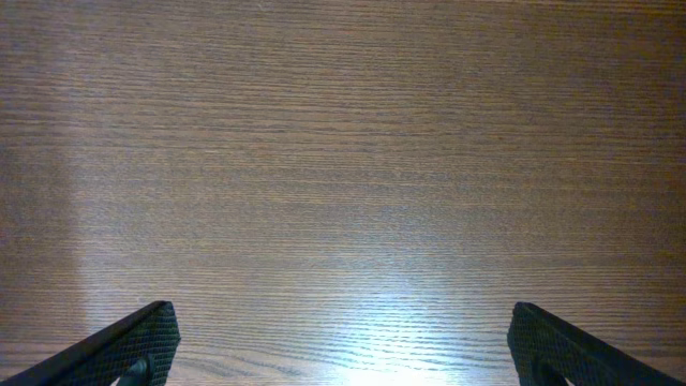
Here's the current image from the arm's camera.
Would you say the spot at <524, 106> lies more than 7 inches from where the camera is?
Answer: yep
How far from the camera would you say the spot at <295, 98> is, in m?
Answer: 0.237 meters
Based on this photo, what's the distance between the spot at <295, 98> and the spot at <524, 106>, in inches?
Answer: 6.4 inches
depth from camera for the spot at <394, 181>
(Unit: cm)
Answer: 25.0 centimeters
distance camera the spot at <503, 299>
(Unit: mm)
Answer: 267 millimeters
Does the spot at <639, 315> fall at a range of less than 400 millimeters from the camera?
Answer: yep
